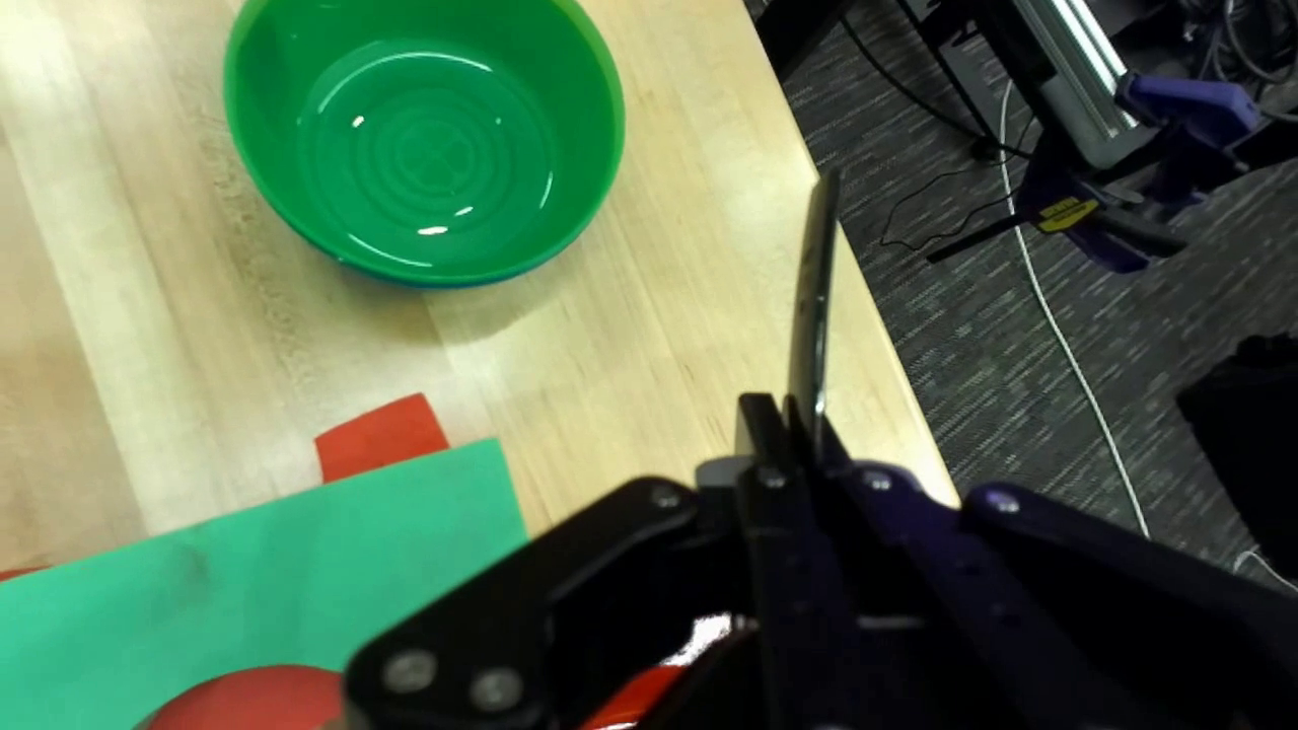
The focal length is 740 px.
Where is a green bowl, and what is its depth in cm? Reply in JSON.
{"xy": [426, 113], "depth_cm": 27.7}
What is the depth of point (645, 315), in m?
0.304
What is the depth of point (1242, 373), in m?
1.807
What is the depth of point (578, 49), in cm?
25.7
